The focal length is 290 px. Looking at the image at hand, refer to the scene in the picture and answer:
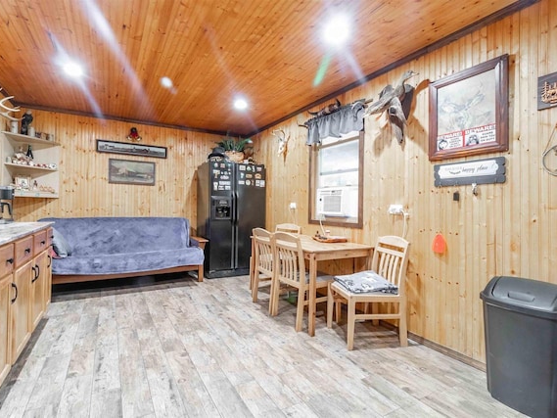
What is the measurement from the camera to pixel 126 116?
453 cm

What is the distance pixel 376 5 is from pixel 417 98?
2.96ft

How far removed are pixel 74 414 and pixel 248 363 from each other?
41.5 inches

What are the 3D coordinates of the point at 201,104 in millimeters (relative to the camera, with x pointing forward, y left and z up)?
(3961, 1060, 1429)

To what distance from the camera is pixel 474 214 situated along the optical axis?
2219mm

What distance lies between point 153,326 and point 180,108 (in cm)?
291

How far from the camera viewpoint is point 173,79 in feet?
10.5

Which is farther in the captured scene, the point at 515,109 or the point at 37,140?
the point at 37,140

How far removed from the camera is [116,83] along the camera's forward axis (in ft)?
10.7

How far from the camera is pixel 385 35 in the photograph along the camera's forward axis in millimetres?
2353

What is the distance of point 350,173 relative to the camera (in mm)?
3383

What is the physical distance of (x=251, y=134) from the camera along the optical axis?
5534 mm

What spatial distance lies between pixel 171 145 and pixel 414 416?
480 centimetres

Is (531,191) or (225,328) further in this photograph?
(225,328)

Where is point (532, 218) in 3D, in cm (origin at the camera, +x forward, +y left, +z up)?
(194, -162, -6)

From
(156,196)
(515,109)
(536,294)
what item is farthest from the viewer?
(156,196)

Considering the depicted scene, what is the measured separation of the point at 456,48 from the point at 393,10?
0.66m

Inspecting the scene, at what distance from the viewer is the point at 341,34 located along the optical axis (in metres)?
2.36

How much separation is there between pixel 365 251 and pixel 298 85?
6.52 feet

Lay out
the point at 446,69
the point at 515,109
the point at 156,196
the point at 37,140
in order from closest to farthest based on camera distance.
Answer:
the point at 515,109
the point at 446,69
the point at 37,140
the point at 156,196

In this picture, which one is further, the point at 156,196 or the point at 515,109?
the point at 156,196

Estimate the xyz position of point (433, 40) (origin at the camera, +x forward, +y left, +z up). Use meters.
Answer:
(2.42, -1.24, 1.36)

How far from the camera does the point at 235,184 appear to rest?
4.71m
